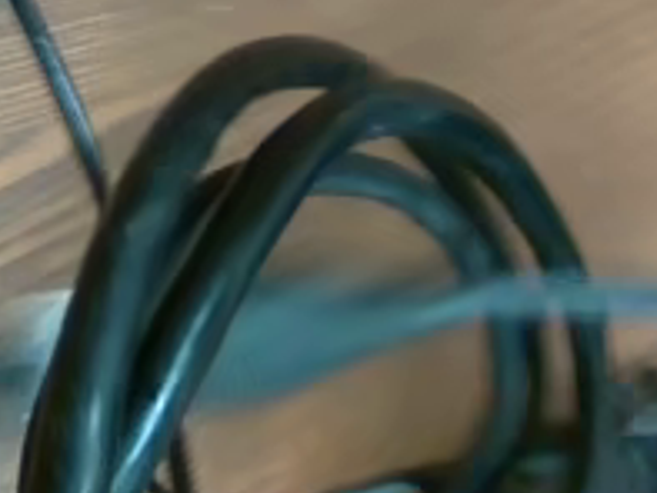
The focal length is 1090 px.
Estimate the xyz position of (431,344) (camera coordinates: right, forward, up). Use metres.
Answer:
(0.040, 0.484, -0.040)

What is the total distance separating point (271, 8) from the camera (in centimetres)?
40.2

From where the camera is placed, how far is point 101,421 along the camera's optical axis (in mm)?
74

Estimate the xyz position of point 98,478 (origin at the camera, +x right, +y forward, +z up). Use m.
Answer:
(-0.015, 0.073, -0.016)

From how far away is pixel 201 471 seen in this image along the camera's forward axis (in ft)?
1.34

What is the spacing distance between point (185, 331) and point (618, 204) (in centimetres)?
50.3

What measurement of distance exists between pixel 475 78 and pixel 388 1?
0.06 meters

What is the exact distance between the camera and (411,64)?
45.7 centimetres

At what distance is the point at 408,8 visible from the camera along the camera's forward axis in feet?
1.48

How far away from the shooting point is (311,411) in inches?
17.37

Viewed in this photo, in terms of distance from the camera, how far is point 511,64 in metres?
0.50

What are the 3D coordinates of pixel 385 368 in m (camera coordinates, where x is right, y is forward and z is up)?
(0.020, 0.466, -0.049)

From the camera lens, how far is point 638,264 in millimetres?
578

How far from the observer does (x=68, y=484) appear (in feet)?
0.23
